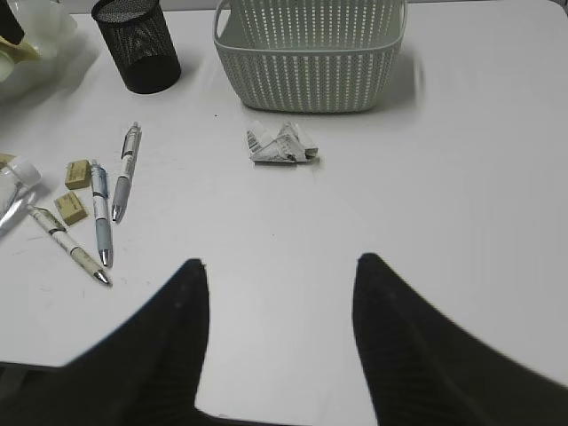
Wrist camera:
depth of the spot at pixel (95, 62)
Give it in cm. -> It's about 62.6 centimetres away.
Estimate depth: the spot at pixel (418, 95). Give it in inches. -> Close to 20.3 inches.
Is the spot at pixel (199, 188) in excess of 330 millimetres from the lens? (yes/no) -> Yes
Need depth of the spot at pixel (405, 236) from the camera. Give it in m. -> The camera is 0.395 metres from the spot at pixel (405, 236).
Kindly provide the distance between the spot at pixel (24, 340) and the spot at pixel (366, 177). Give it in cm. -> It's about 34.2 centimetres.
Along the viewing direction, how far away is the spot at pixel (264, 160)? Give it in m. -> 0.468 metres from the camera.
